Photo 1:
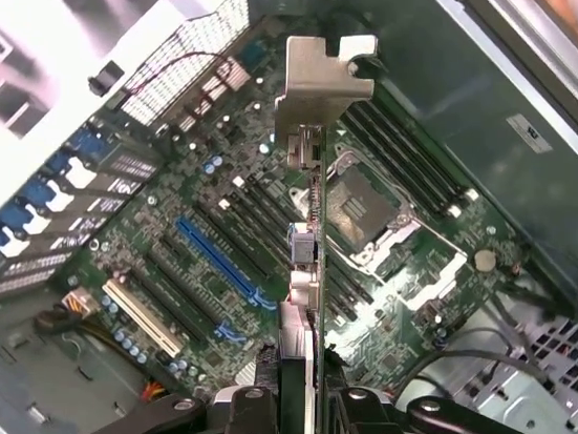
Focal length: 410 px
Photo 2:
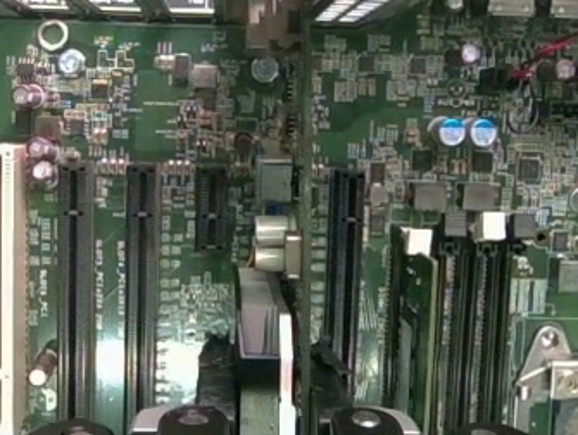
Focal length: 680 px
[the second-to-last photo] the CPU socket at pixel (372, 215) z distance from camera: 36.3 centimetres
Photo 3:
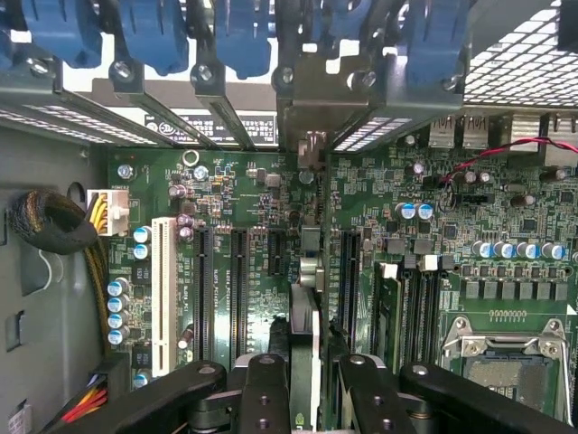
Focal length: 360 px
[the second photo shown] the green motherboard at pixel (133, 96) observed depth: 20.0 centimetres
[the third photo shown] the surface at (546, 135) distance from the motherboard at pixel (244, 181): 15.3 centimetres
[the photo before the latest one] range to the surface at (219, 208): 20.5 centimetres
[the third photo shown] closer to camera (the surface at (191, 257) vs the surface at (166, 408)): the surface at (166, 408)
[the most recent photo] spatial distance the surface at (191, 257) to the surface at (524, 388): 21.0 centimetres
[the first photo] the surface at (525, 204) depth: 32.6 centimetres
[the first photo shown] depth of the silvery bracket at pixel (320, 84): 11.3 centimetres
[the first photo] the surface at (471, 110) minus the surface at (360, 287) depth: -7.7 centimetres
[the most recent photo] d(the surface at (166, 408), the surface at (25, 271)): 10.5 centimetres
